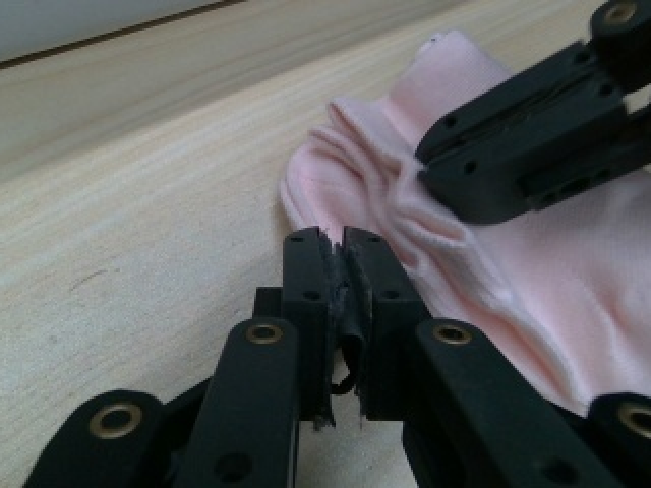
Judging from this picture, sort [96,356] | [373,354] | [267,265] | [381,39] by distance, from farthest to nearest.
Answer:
[381,39], [267,265], [96,356], [373,354]

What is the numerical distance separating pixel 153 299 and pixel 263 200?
0.138ft

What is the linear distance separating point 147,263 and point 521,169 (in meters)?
0.090

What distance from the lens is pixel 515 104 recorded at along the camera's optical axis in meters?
0.099

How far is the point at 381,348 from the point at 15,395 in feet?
0.250

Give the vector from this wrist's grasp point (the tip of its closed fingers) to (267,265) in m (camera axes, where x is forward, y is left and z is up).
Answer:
(0.003, 0.017, 0.002)

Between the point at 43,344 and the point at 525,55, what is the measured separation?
0.215 meters

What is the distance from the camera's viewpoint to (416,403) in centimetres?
6.6

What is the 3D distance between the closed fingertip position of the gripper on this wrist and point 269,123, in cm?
5.9

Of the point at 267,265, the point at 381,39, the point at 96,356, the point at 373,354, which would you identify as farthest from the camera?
the point at 381,39

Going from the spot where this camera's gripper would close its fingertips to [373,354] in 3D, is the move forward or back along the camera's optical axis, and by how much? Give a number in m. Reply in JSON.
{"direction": "back", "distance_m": 0.043}

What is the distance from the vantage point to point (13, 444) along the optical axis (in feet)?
0.269

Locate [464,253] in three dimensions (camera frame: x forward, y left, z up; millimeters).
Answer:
(95, -29, -2)

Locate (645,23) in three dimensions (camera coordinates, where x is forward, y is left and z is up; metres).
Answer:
(0.093, -0.064, 0.044)

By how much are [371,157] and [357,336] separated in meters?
0.059

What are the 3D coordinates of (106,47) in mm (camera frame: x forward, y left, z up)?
(143, 74, 66)

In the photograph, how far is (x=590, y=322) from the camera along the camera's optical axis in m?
0.111

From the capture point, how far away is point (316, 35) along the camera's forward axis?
0.174 meters

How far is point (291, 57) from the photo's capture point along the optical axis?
16.3 cm

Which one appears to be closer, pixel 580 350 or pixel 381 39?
pixel 580 350

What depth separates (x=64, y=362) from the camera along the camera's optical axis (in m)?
0.092

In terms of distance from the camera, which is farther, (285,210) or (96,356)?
(285,210)

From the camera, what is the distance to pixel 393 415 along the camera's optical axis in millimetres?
72

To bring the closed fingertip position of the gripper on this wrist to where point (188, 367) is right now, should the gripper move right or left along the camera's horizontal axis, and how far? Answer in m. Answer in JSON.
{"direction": "left", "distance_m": 0.032}

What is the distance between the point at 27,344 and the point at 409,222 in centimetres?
8.8

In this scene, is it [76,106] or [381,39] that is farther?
[381,39]

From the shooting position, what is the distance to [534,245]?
0.404 feet
